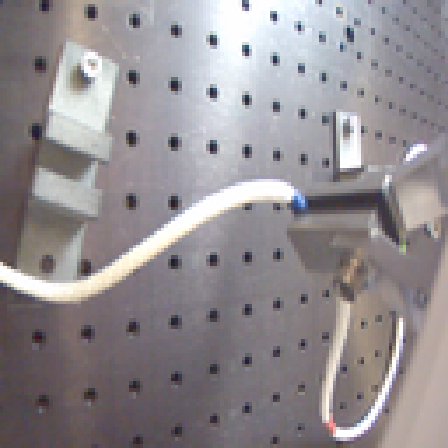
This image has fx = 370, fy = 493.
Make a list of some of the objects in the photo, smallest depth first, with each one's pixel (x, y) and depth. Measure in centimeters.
1. gray metal block: [61, 131]; 13.4 cm
2. gray metal bracket: [75, 141]; 13.7 cm
3. gray metal block: [78, 201]; 13.9 cm
4. small metal plate: [348, 127]; 26.8 cm

